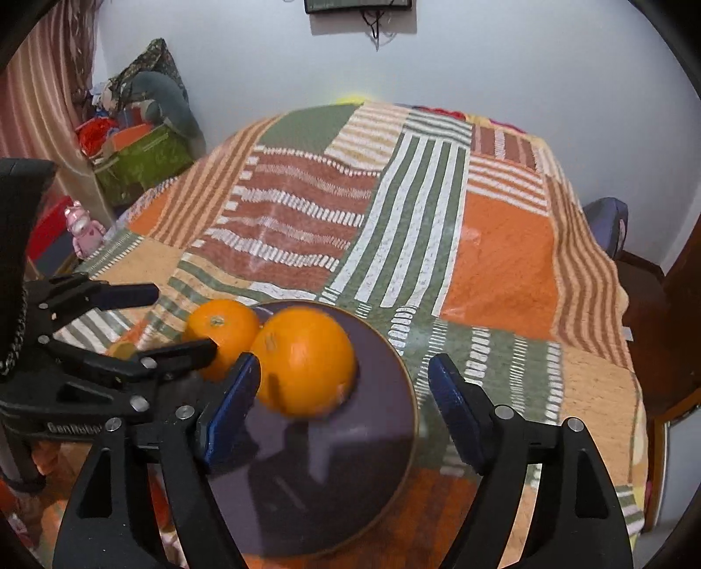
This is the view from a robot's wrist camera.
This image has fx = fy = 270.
Say which is nearer to the lens: the point at (241, 322) or the point at (246, 122). Of the point at (241, 322) and the point at (246, 122), the shallower in depth is the point at (241, 322).
What's the camera's distance to the point at (195, 258), in cm? In camera coordinates, the point at (195, 258) has a depth of 28.6 centimeters.
What is the direct line distance between the point at (178, 331) and the point at (195, 258), in cm? In the real scene, the point at (178, 331) and the point at (195, 258) are separated by 9.7 centimeters, point to point.
